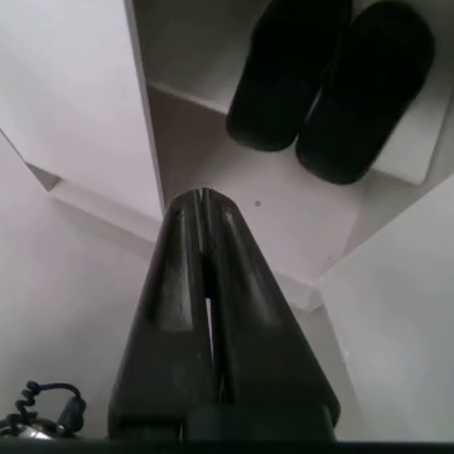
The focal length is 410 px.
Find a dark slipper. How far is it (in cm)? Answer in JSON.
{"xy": [302, 25], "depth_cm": 46.0}
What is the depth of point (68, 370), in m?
0.79
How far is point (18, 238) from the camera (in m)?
0.88
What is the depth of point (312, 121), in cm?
44.9
